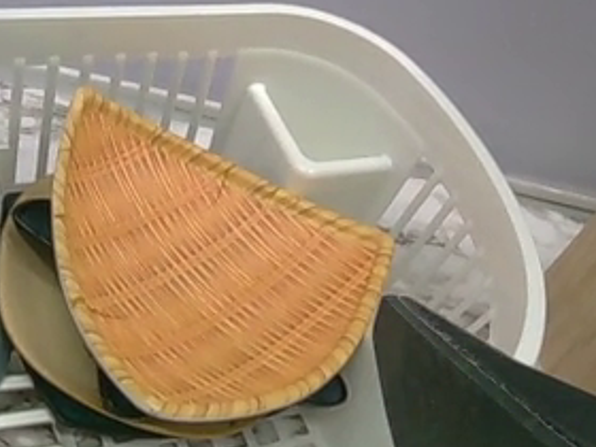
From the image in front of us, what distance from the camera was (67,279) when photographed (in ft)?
1.412

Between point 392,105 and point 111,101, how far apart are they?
0.191 metres

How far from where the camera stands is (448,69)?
728 millimetres

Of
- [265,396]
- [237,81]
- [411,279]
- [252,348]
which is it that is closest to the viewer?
[265,396]

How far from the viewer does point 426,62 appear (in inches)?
28.46

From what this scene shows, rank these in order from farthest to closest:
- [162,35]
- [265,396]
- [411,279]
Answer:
[411,279] > [162,35] > [265,396]

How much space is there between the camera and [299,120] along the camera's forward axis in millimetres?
599

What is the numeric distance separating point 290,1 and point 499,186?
258 mm

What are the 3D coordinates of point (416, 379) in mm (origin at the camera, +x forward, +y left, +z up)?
(131, -18, -24)

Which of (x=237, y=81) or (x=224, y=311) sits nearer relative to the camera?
(x=224, y=311)

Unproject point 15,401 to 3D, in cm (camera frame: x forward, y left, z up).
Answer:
(48.5, 17.0, -10.7)

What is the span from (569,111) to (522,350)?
15.23 inches

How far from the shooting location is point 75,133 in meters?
0.491

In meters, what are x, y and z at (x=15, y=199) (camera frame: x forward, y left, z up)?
(0.513, 0.179, 0.016)

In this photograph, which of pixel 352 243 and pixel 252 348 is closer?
pixel 252 348

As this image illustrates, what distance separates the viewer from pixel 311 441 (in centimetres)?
53.9

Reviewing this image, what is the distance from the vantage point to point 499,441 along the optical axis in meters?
0.100

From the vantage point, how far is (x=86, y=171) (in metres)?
0.494

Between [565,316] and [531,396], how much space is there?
0.564 metres

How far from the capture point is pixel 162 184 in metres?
0.534

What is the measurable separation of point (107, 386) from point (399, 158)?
0.872 ft

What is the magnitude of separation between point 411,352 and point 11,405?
40.9cm

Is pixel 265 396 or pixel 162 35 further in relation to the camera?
pixel 162 35
